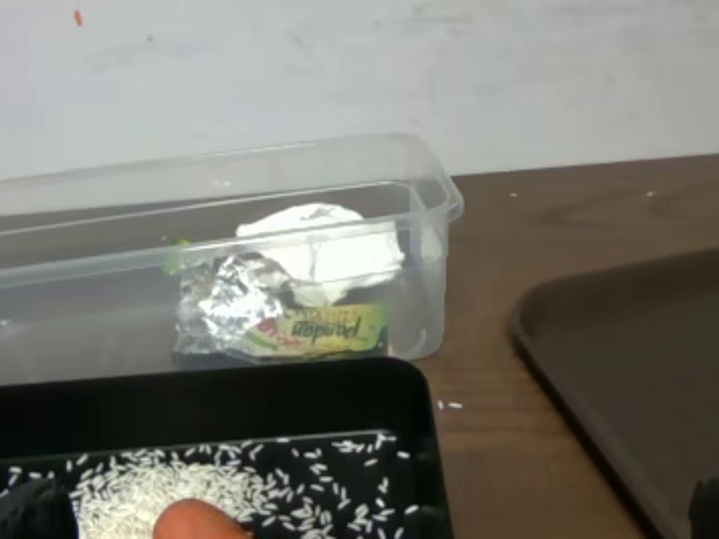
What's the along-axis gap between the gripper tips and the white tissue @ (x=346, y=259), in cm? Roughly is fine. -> 23
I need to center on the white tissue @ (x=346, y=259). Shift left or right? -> left
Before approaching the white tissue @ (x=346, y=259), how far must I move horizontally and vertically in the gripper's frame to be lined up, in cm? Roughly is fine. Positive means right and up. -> -2, -7
